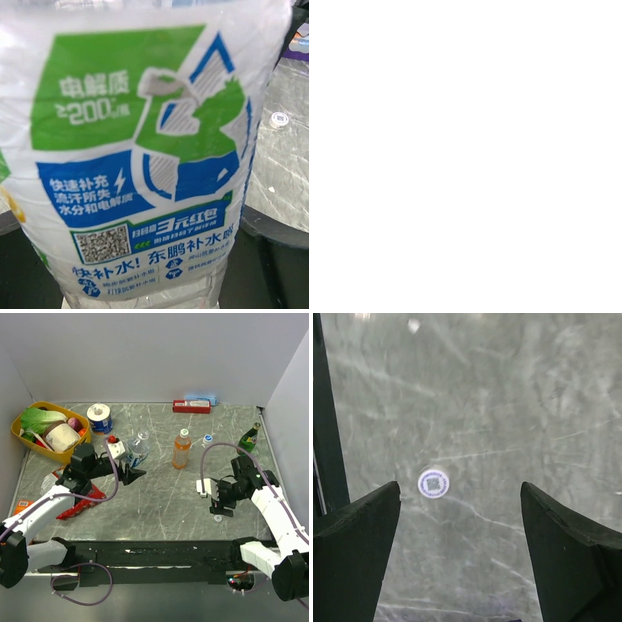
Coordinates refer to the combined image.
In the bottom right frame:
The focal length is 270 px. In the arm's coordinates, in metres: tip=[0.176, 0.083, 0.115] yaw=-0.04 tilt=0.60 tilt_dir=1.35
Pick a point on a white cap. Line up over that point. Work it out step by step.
White cap: pixel (434, 482)
Spot straight below the gripper: (449, 442)
Error right in the image ≈ -0.015 m
Error up in the image ≈ -0.035 m
Image right, in the arm's axes = (cos(yaw), sin(yaw)) = (cos(-0.04), sin(-0.04)) = (0.999, -0.040)
Image up, in the arm's axes = (-sin(yaw), cos(yaw)) = (0.040, 0.999)
Move = error right × image right + error up × image up = -0.015 × (0.999, -0.040) + (-0.035) × (0.040, 0.999) = (-0.016, -0.034) m
New position = tip + move = (0.176, 0.083) + (-0.016, -0.034) = (0.160, 0.049) m
Length of the move = √((-0.016)² + (-0.034)²) = 0.038 m
Already lined up (within 0.02 m)? 0.038 ≥ 0.02, so no
